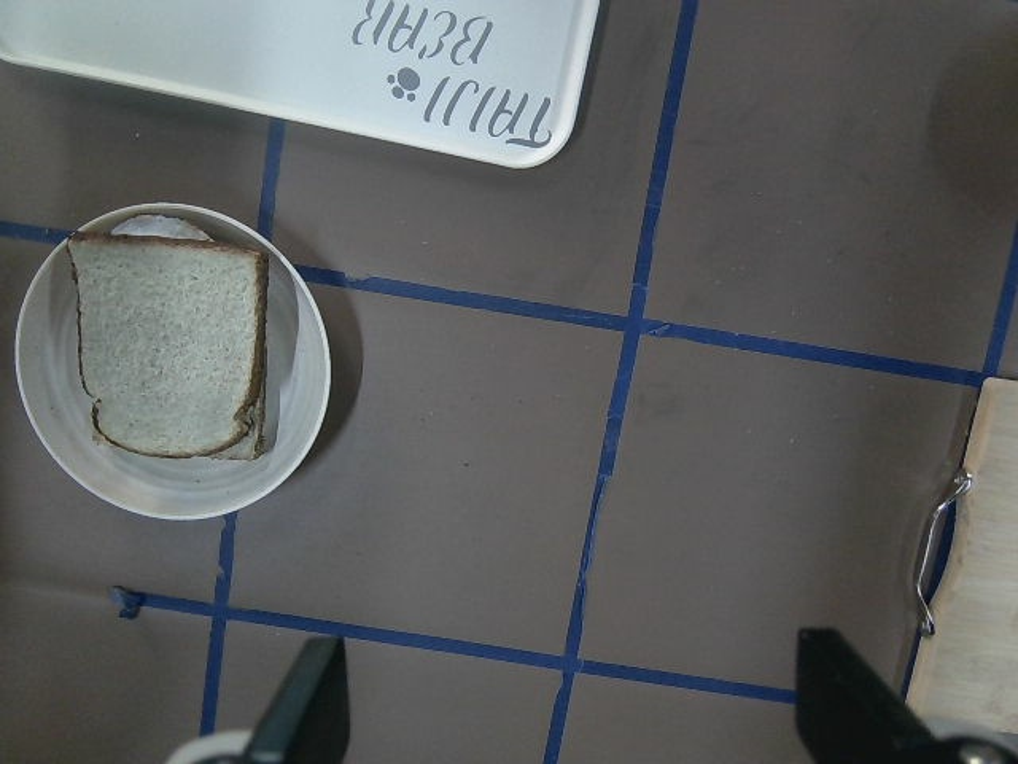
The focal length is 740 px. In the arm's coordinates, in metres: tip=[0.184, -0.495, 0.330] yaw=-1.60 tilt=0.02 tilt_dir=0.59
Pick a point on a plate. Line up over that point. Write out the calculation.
Plate: at (175, 489)
Spot straight below the gripper: (537, 430)
Gap right in the picture ≈ -0.244 m
Gap up in the picture ≈ -0.036 m
Picture right, in the arm's axes = (cos(yaw), sin(yaw)) = (cos(-1.60), sin(-1.60)) = (-0.029, -1.000)
Picture up, in the arm's axes = (-sin(yaw), cos(yaw)) = (1.000, -0.029)
Move = gap right × picture right + gap up × picture up = -0.244 × (-0.029, -1.000) + (-0.036) × (1.000, -0.029) = (-0.029, 0.245) m
Goal = tip + move = (0.184, -0.495) + (-0.029, 0.245) = (0.155, -0.250) m
Distance to move = √((-0.029)² + 0.245²) = 0.247 m
Already lined up (within 0.02 m)? 0.247 ≥ 0.02, so no
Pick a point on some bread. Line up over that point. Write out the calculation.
Bread: at (170, 309)
Spot straight below the gripper: (537, 430)
Gap right in the picture ≈ -0.221 m
Gap up in the picture ≈ 0.084 m
Picture right, in the arm's axes = (cos(yaw), sin(yaw)) = (cos(-1.60), sin(-1.60)) = (-0.029, -1.000)
Picture up, in the arm's axes = (-sin(yaw), cos(yaw)) = (1.000, -0.029)
Move = gap right × picture right + gap up × picture up = -0.221 × (-0.029, -1.000) + 0.084 × (1.000, -0.029) = (0.090, 0.219) m
Goal = tip + move = (0.184, -0.495) + (0.090, 0.219) = (0.274, -0.276) m
Distance to move = √(0.090² + 0.219²) = 0.237 m
Already lined up (within 0.02 m)? 0.237 ≥ 0.02, so no
